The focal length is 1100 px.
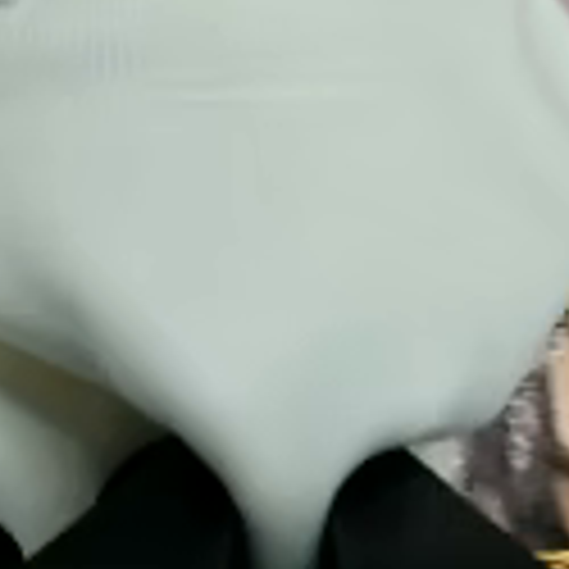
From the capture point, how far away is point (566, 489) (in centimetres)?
46.8

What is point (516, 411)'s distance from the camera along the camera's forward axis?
1.572 ft

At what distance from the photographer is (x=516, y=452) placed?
47.3 centimetres

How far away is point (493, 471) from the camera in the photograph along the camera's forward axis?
472 mm

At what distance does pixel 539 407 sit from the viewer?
0.48 metres
